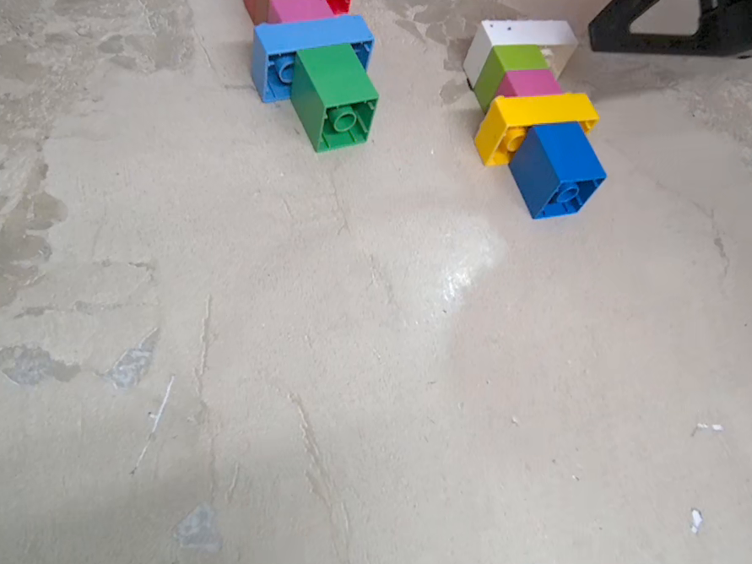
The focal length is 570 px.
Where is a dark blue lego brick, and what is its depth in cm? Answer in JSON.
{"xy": [555, 165], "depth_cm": 30.1}
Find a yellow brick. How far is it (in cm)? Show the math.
Location: (516, 113)
Endpoints: (475, 140), (587, 96)
Span in pixels = √((587 - 475)² + (140 - 96)²) = 120 px
Real span ≈ 6.9 cm
Depth = focal length · real span / span in pixels = 570 · 6.9 / 120 = 32.8 cm
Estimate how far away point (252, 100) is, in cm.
31.2
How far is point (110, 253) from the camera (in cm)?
25.4
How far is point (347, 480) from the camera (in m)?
0.234
